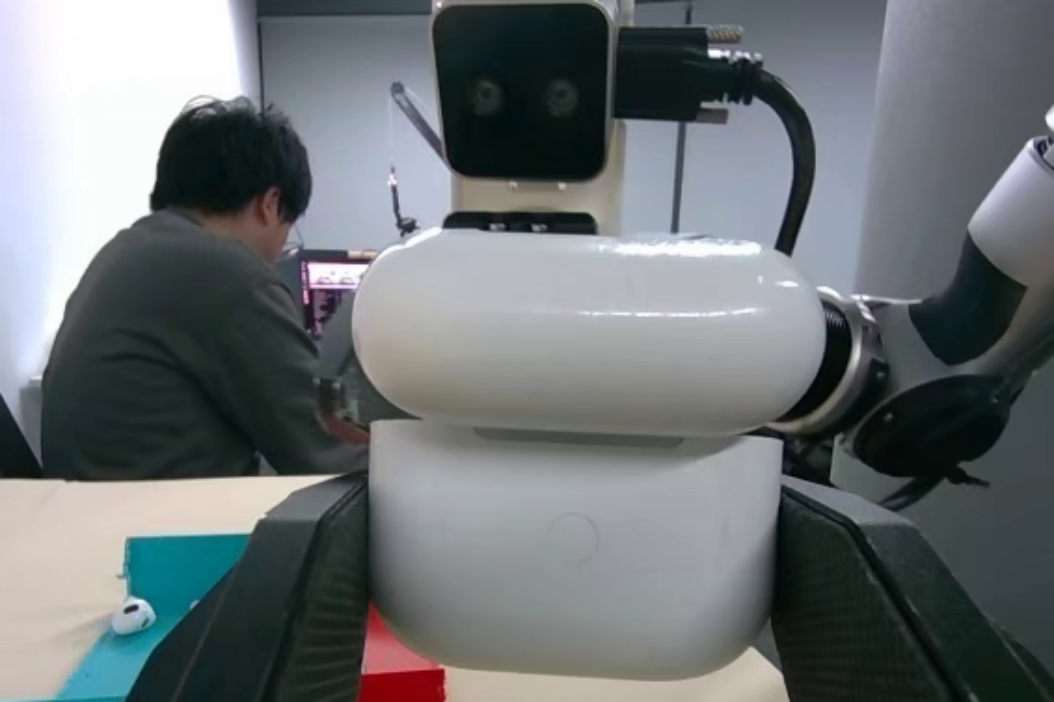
Input: longest dimension the white case near x=568, y=559
In centimeters, please.
Output: 4.7 cm
Input: Give your best guess for how wide the white case near x=568, y=559 is. In centimeters, please.
Output: 2.7 cm
Input: Which is closer to the camera if you compare the white case near x=568, y=559 and the earbud near x=135, y=615?
Output: The white case
